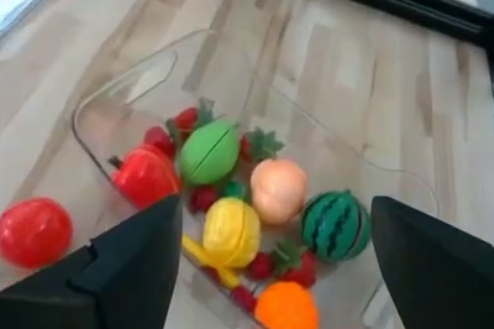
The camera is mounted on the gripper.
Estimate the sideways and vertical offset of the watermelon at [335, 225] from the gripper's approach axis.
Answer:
The gripper should go 2.6 in right and 4.9 in down.
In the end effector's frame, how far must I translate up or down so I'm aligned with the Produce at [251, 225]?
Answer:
The TCP, moving up or down in gripper coordinates to center on the Produce at [251, 225], needs to go 4.9 in down.
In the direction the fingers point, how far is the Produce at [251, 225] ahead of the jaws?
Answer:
7.6 in from the fingertips.
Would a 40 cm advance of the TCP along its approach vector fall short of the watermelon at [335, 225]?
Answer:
No.
